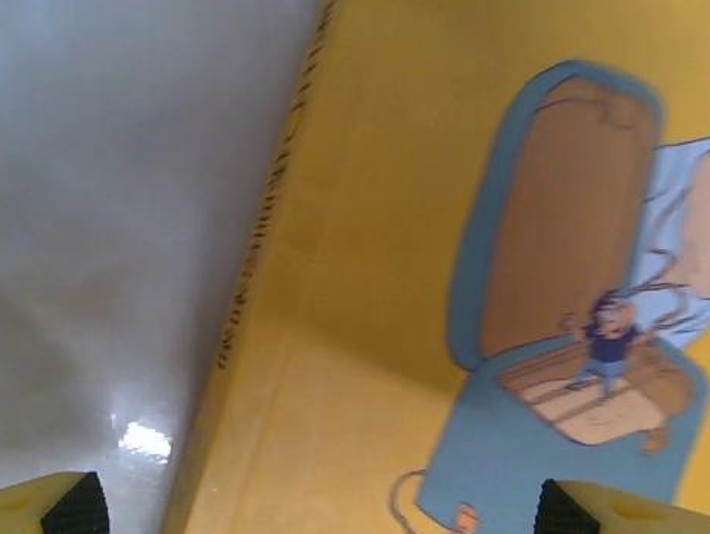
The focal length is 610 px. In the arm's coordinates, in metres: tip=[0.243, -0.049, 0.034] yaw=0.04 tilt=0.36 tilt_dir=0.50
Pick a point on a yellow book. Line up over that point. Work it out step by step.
Yellow book: pixel (481, 190)
Spot straight below the gripper: (300, 466)
Error right in the image: about 0.031 m
Error up in the image: about 0.047 m
Image right, in the arm's axes = (cos(yaw), sin(yaw)) = (cos(0.04), sin(0.04)) = (0.999, 0.040)
Image up, in the arm's axes = (-sin(yaw), cos(yaw)) = (-0.040, 0.999)
Move = error right * image right + error up * image up = 0.031 * (0.999, 0.040) + 0.047 * (-0.040, 0.999) = (0.029, 0.048) m
Goal = tip + move = (0.243, -0.049) + (0.029, 0.048) = (0.272, -0.001) m
Length of the move = sqrt(0.029^2 + 0.048^2) = 0.056 m
Already lined up (within 0.02 m)? 0.056 >= 0.02, so no
